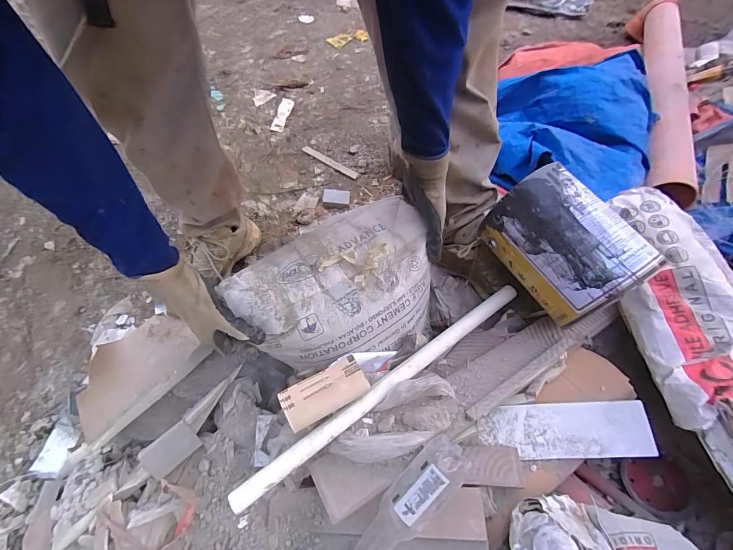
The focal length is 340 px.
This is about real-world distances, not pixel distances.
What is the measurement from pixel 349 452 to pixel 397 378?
4.74 inches

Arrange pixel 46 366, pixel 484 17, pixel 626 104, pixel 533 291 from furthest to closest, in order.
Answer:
pixel 626 104 > pixel 46 366 > pixel 533 291 > pixel 484 17

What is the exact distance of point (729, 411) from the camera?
1.376ft

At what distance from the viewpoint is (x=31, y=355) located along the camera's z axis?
719 millimetres

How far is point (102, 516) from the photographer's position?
470 mm

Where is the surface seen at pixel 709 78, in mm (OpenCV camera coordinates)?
(1183, -678, 1168)

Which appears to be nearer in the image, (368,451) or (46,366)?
(368,451)

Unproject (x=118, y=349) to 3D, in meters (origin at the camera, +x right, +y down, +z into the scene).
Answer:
(-0.481, 0.145, 0.658)

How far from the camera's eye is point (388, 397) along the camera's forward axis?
1.570 ft

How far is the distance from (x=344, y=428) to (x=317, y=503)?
11.2cm

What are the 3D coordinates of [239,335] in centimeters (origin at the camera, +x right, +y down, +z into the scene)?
(-16.9, 8.0, 45.1)

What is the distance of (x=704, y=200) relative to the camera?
2.859 ft

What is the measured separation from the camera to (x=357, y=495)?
16.62 inches

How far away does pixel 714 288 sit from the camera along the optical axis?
1.619 ft

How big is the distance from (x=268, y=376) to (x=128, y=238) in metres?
0.377

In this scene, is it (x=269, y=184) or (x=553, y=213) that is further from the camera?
(x=269, y=184)

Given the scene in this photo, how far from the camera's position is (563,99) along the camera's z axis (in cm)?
86.8

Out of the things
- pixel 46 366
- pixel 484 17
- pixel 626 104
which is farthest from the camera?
pixel 626 104

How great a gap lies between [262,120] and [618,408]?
1.231 meters

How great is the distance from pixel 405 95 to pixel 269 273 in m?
0.317

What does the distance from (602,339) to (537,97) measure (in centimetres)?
65.2

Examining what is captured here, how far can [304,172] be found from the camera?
41.28 inches

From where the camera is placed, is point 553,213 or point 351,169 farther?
point 351,169
